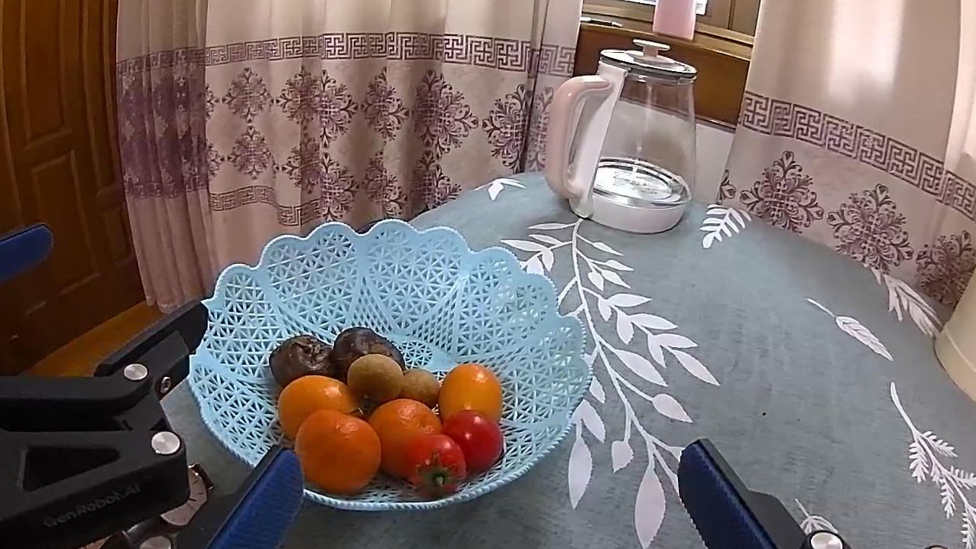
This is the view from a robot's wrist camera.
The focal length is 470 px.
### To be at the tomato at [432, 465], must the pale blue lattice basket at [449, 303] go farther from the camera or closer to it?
Closer

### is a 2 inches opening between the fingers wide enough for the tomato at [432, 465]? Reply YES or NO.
YES

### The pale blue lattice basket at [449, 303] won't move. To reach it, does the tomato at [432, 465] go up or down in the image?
Up

